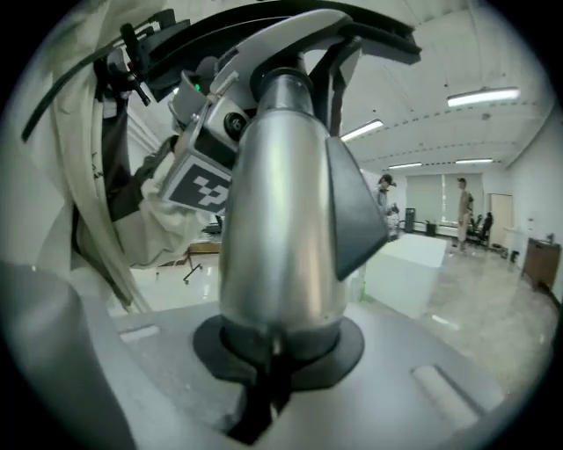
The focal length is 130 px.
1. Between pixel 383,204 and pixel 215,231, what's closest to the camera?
pixel 383,204
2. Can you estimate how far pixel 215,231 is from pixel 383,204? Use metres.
about 3.72 m
